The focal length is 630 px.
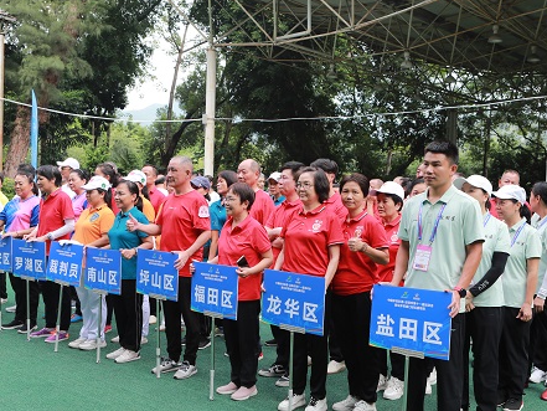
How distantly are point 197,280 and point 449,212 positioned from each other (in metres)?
1.91

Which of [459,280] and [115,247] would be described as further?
[115,247]

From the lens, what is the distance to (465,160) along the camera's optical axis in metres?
32.8

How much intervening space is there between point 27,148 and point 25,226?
17.2 meters

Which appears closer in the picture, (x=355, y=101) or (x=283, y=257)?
(x=283, y=257)

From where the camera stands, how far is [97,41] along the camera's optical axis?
24.5m

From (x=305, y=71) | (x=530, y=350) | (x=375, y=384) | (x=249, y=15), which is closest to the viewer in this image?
(x=375, y=384)

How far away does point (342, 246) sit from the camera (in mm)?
4282

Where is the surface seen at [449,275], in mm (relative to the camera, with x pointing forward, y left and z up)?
(3465, -967, -382)

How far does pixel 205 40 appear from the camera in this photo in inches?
996

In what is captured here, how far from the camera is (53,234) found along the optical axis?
6.08 meters

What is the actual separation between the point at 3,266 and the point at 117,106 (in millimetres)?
22225

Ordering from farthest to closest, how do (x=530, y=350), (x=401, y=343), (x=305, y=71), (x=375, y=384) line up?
(x=305, y=71)
(x=530, y=350)
(x=375, y=384)
(x=401, y=343)

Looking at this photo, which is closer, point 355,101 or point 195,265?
point 195,265

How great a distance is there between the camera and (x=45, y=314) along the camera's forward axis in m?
6.71

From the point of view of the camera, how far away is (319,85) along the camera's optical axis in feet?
83.7

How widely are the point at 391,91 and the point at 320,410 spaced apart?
21.2 meters

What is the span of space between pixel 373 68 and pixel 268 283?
61.5 ft

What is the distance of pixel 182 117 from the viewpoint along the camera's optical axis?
3296 cm

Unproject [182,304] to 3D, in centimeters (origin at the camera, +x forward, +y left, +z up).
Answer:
(509, 73, -80)

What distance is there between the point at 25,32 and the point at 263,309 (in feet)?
65.5

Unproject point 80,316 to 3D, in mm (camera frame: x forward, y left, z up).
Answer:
(7315, 2243, -1280)

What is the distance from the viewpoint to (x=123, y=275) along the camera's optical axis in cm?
547
